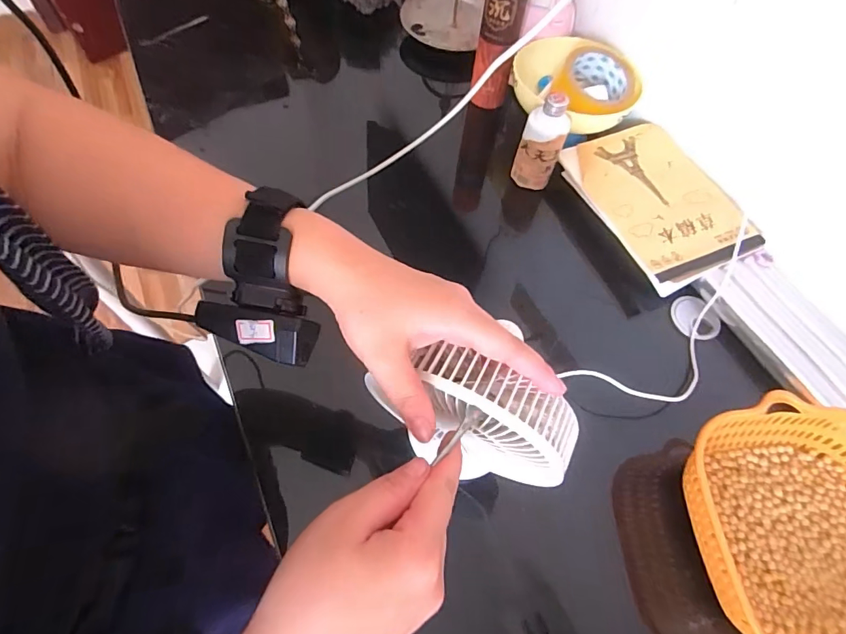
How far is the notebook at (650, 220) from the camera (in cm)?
56.3
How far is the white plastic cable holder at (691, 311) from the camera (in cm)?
52.6
